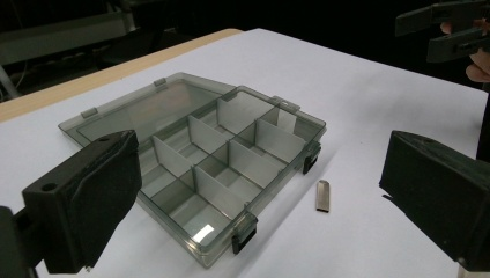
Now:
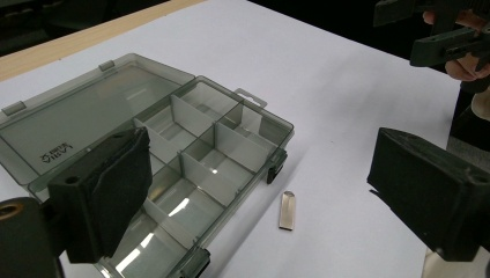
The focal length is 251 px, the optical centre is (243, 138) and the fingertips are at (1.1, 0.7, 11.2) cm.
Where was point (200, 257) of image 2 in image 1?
[250, 220]
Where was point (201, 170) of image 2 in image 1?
[248, 156]
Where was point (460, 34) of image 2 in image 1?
[470, 32]
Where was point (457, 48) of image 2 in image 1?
[467, 43]
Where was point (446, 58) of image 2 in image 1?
[459, 54]
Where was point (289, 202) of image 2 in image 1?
[324, 188]
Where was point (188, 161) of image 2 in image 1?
[236, 148]
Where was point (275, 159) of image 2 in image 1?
[311, 149]
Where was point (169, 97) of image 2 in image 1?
[215, 102]
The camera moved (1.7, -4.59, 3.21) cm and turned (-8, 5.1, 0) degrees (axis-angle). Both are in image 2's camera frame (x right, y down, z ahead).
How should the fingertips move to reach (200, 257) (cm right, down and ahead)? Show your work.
Same point in image 1: (250, 220)
Lens distortion: small
Corrected for the turn = (250, 220) rotated by (8, -5.1, 0) degrees = (228, 183)
Disparity in y = 183 - 257 = -74 px
Pixels from centre = 183 - 138 = 45 px
Depth = (focal length · move down - pixels from centre · move ahead) / disparity = (251 · (-4.59) - 45 · 3.21) / (-74) = (-1152.09 - 144.45) / (-74) = -1296.54 / (-74) = 17.5 cm
Right of the camera = (x - centre x) · depth / focal length = (200 - 243) · 17.5 / 251 = -3.0 cm
Down from the camera = (y - centre y) · depth / focal length = (257 - 138) · 17.5 / 251 = 8.3 cm
Offset = (right, down, depth) - fingertips = (-3.0, 8.3, 17.5) - (1.1, 0.7, 11.2) = (-4.1, 7.6, 6.3) cm
Would closing now pinch that exact spot? no
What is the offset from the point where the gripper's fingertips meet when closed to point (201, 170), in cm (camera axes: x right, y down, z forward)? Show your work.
Same point in image 1: (248, 156)
Lens distortion: small
Corrected for the turn = (248, 156) rotated by (8, -5.1, 0) degrees = (226, 121)
Disparity in y = 121 - 170 = -49 px
Pixels from centre = 121 - 138 = -17 px
Depth = (focal length · move down - pixels from centre · move ahead) / disparity = (251 · (-4.59) - (-17) · 3.21) / (-49) = (-1152.09 - (-54.57)) / (-49) = -1097.52 / (-49) = 22.4 cm
Right of the camera = (x - centre x) · depth / focal length = (201 - 243) · 22.4 / 251 = -3.7 cm
Down from the camera = (y - centre y) · depth / focal length = (170 - 138) · 22.4 / 251 = 2.9 cm
Offset = (right, down, depth) - fingertips = (-3.7, 2.9, 22.4) - (1.1, 0.7, 11.2) = (-4.8, 2.2, 11.2) cm
Would closing now pinch that exact spot? no
